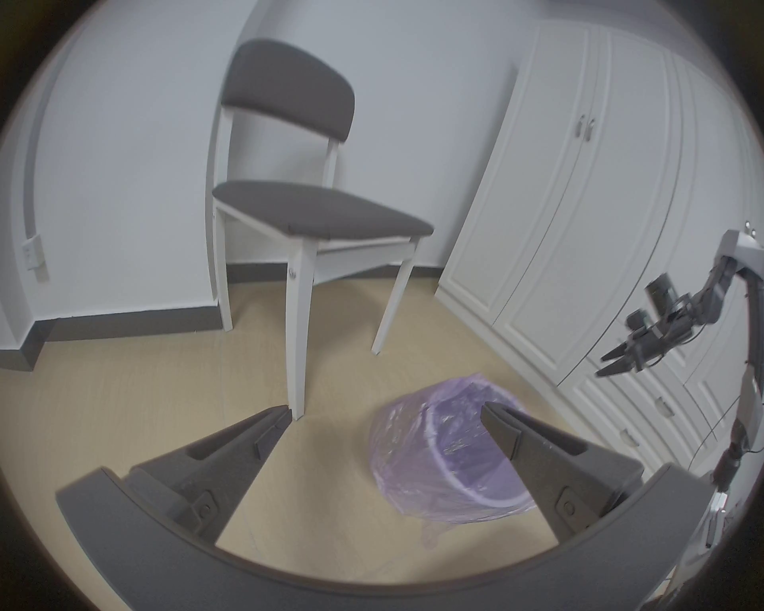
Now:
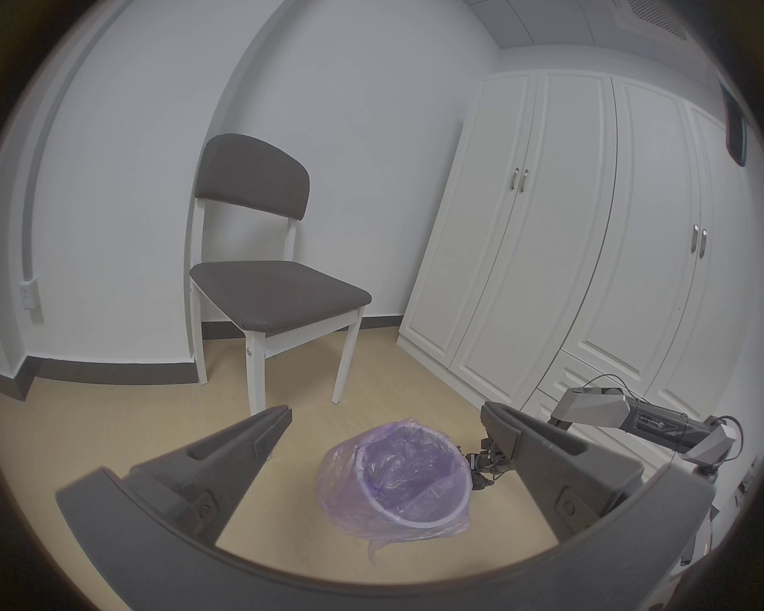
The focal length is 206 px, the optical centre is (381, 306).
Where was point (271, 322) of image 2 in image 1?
[329, 225]
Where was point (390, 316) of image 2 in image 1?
[429, 266]
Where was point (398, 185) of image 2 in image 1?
[447, 121]
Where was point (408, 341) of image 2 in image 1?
[448, 294]
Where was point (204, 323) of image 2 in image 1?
[229, 265]
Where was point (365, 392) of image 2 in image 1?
[406, 344]
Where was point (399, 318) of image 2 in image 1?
[439, 269]
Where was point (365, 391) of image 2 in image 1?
[406, 342]
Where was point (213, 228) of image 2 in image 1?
[239, 158]
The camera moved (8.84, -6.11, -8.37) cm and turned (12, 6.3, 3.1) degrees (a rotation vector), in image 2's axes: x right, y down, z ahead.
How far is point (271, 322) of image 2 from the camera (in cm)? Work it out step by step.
Match in image 1: (329, 225)
Lens distortion: too large to triangulate
Depth ≈ 29.5 cm
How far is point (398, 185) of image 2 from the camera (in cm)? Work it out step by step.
Match in image 1: (447, 121)
Lens distortion: too large to triangulate
Depth ≈ 105.2 cm
